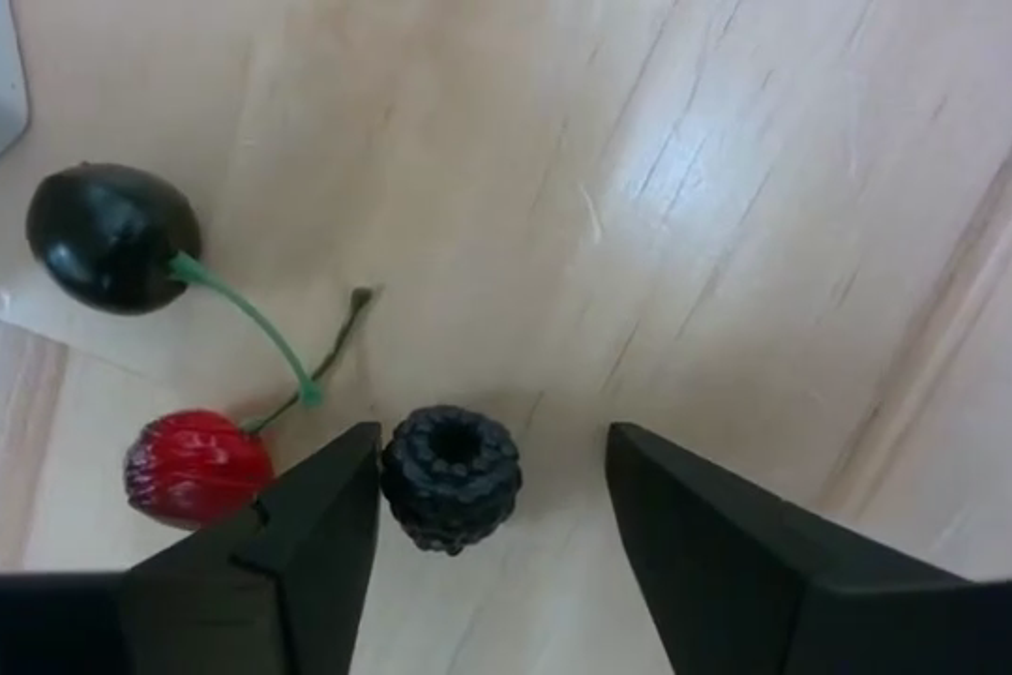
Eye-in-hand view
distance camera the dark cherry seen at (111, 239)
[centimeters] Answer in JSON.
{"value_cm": 9.9}

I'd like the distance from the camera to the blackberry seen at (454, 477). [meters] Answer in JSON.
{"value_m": 0.107}

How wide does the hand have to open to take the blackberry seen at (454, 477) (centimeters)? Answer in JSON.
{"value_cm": 2.5}

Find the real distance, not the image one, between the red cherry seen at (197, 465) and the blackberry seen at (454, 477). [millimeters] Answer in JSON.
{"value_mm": 46}

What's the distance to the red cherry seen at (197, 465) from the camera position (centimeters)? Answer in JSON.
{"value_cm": 10.9}

